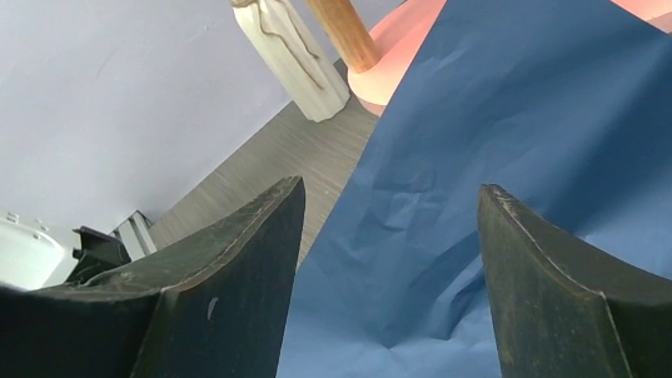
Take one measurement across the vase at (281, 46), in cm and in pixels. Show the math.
Physical size ≈ 7.5 cm
Edges: (264, 59), (307, 29)
Apparent size = √((307 − 264)² + (59 − 29)²) = 52 px
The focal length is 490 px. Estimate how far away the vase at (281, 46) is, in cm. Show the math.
Depth = focal length × physical size ÷ apparent size = 490 × 7.5 ÷ 52 = 70.7 cm
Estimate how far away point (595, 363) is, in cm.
6.3
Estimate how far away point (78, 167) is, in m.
0.756
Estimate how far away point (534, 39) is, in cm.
30.2
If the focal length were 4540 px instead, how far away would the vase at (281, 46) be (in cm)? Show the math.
Depth = focal length × physical size ÷ apparent size = 4540 × 7.5 ÷ 52 = 654.8 cm
